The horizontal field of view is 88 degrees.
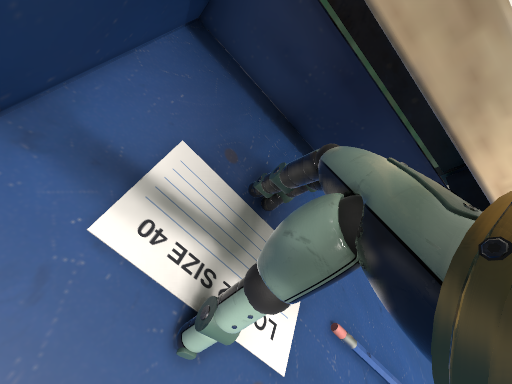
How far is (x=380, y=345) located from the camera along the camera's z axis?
22.9 cm

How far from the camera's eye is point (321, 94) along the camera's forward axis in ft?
0.82

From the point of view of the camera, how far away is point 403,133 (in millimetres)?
252

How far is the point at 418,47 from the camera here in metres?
0.12

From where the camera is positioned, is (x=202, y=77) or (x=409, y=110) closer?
(x=202, y=77)

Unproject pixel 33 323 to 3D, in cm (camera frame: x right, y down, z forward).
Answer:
(-7.5, 4.4, 8.9)

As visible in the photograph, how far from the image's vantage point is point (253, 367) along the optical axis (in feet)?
0.46

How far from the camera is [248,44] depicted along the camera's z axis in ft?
0.78

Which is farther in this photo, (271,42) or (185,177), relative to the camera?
(271,42)

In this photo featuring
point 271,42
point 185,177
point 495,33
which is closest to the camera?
point 495,33

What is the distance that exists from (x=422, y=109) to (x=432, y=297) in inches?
29.58

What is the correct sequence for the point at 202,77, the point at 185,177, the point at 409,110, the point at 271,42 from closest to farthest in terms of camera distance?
the point at 185,177 → the point at 202,77 → the point at 271,42 → the point at 409,110

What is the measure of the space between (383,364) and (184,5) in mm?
316

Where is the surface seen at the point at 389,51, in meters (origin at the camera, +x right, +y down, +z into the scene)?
(0.301, -0.316, 0.598)

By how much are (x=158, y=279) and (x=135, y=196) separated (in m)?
0.04

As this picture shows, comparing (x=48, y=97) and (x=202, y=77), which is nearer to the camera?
(x=48, y=97)

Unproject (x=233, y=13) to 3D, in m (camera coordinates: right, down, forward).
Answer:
(-0.019, -0.151, 0.225)

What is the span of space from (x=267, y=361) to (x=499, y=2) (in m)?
0.19

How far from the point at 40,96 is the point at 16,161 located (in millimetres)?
35

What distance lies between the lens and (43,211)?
0.10 m

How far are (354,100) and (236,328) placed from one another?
22.2cm

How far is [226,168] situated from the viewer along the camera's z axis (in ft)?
0.60

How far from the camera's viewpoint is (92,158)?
12.4 centimetres
